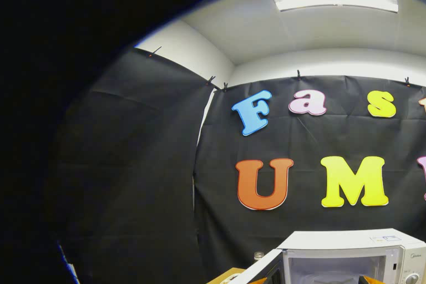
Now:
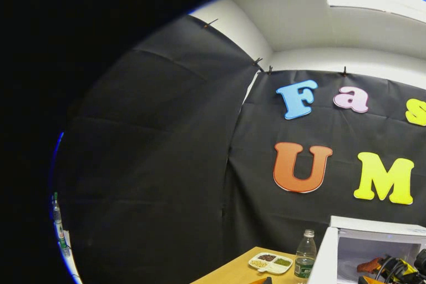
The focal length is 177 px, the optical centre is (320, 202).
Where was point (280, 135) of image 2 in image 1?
[240, 153]
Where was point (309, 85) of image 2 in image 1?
[263, 96]
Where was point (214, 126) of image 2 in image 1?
[175, 155]
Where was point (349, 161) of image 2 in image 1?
[313, 168]
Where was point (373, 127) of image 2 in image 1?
[334, 129]
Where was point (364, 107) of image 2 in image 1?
[322, 109]
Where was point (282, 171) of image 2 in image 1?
[245, 190]
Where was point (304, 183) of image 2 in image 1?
[269, 199]
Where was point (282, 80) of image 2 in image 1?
[237, 95]
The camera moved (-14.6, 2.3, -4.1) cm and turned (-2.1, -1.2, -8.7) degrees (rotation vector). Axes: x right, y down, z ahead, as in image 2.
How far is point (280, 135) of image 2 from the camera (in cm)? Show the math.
Same point in image 1: (240, 153)
Lens distortion: too large to triangulate
Depth ≈ 89.2 cm
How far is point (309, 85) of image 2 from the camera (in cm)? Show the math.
Same point in image 1: (263, 96)
Lens distortion: too large to triangulate
Depth ≈ 89.7 cm
